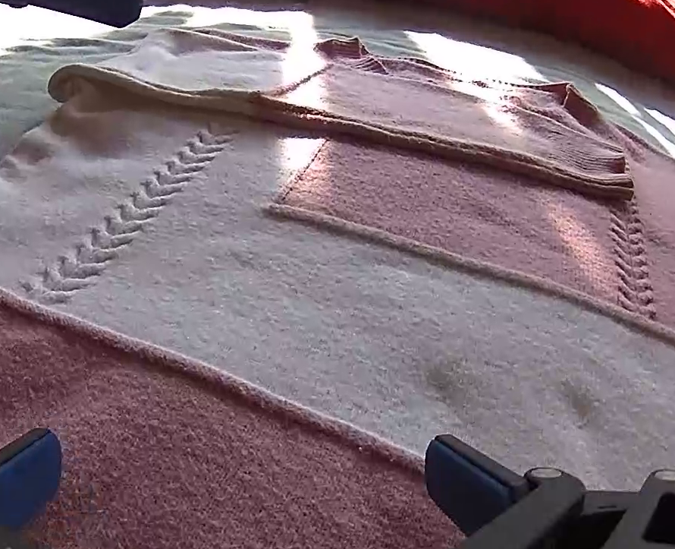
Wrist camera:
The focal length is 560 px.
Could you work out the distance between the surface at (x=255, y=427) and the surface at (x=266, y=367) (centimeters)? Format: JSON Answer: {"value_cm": 2.4}
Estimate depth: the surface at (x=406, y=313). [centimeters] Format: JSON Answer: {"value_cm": 21.5}
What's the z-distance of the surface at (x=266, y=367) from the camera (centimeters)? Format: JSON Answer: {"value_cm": 18.4}
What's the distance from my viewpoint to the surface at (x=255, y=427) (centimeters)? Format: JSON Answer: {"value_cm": 16.6}
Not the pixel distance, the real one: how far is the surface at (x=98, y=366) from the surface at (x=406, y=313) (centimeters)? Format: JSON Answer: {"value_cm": 11.4}
